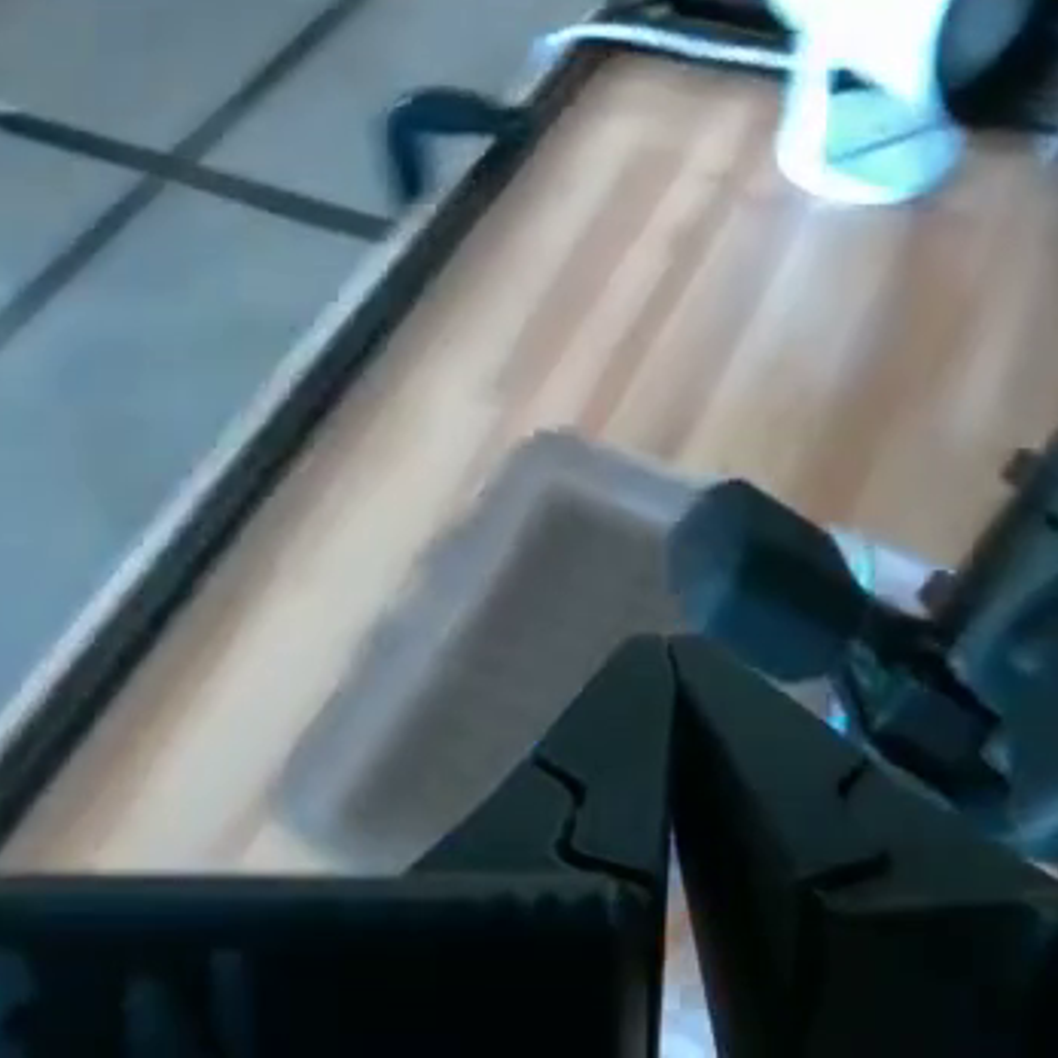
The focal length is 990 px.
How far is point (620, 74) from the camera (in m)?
0.697
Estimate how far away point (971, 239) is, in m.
0.581
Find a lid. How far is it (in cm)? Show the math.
Position in the image: (525, 583)
Edge pixels: (322, 853), (660, 464)
Size in the image = √((660 - 322)² + (853 - 464)²) = 515 px
True size ≈ 24.0 cm
Depth = focal length · true size / size in the image = 990 · 24.0 / 515 = 46.1 cm
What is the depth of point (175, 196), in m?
2.022
